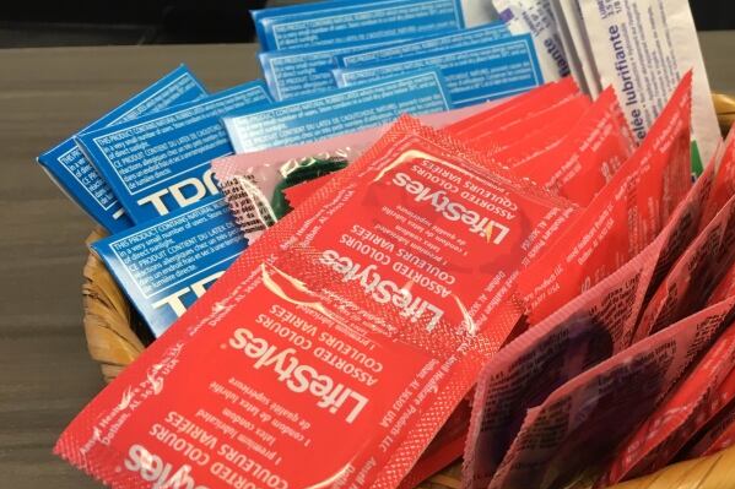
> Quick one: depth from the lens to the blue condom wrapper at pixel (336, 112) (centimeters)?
Its depth is about 31.9 centimeters.
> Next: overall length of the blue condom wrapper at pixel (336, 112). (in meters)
I'd say 0.054 meters.
